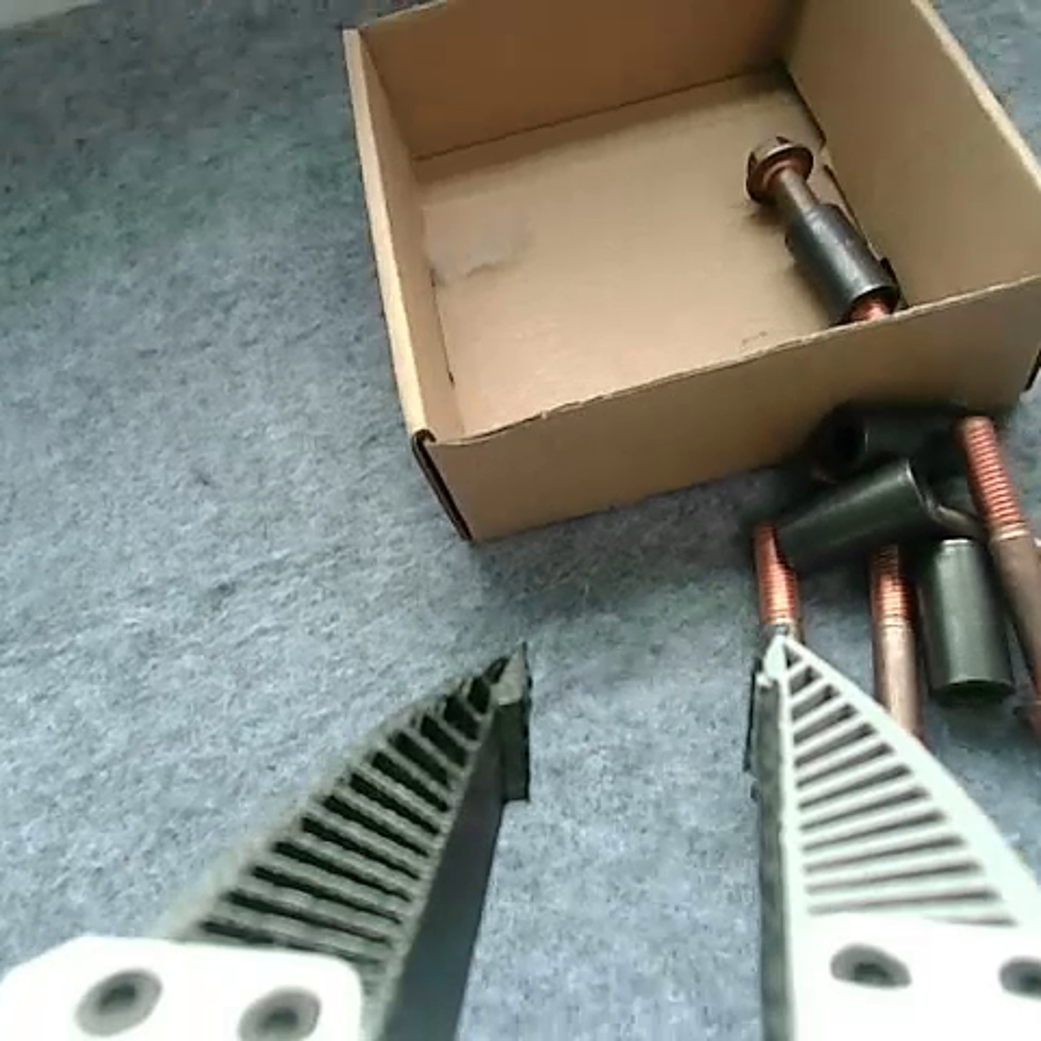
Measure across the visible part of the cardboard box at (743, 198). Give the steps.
Actual span ≈ 14.9 cm
Endpoints: (382, 291), (1014, 130)
Span in the image = sqrt((1014 - 382)^2 + (291 - 130)^2) = 652 px
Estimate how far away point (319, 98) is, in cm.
35.3
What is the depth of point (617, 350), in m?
0.275
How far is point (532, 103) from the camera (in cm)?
31.8
